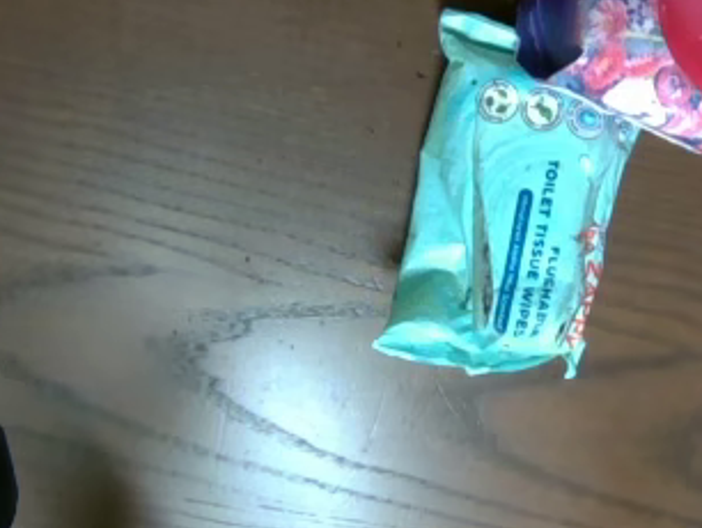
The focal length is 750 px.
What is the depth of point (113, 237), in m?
0.279
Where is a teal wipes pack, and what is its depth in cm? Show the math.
Location: (526, 150)
Opposite edges: (418, 183), (607, 220)
Apparent size = √((607 - 418)² + (220 - 183)²) = 193 px
True size ≈ 6.5 cm
Depth = focal length × true size / apparent size = 750 × 6.5 / 193 = 25.3 cm
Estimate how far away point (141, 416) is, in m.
0.299
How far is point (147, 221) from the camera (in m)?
0.278
